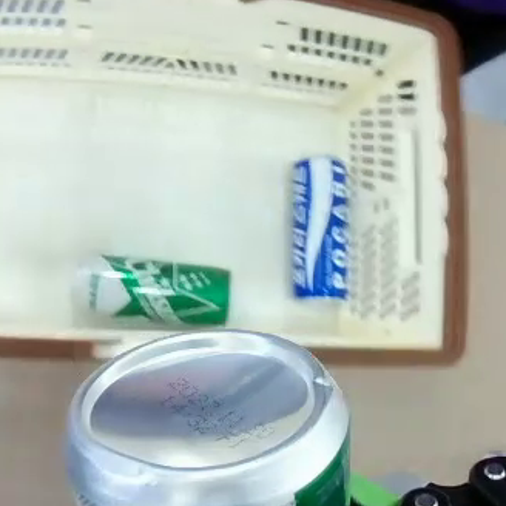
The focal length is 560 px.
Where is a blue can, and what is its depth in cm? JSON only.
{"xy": [321, 175], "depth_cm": 50.0}
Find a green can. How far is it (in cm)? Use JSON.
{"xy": [209, 437], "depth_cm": 10.1}
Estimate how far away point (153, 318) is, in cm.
47.2
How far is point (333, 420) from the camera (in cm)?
10.5
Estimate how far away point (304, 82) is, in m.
0.495
